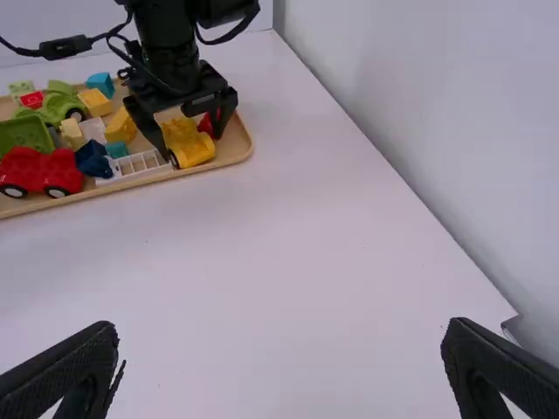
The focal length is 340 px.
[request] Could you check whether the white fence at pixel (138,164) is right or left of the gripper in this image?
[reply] left
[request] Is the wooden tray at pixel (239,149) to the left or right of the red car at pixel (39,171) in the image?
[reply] right
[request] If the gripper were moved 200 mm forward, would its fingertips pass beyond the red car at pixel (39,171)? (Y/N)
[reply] N
